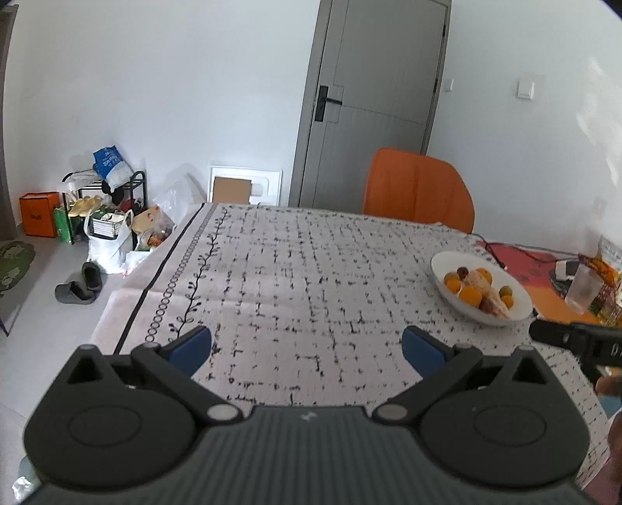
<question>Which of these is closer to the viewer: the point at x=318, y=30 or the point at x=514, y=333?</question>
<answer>the point at x=514, y=333</answer>
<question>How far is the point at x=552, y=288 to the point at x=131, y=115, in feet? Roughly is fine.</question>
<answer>8ft</answer>
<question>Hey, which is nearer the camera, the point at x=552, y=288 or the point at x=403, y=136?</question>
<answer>the point at x=552, y=288</answer>
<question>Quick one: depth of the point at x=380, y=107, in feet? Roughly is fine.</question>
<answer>5ft</answer>
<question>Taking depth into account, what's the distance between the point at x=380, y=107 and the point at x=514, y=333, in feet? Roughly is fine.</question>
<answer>6ft</answer>
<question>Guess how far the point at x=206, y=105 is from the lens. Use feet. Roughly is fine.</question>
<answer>5ft</answer>
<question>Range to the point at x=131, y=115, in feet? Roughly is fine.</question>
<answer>5ft</answer>
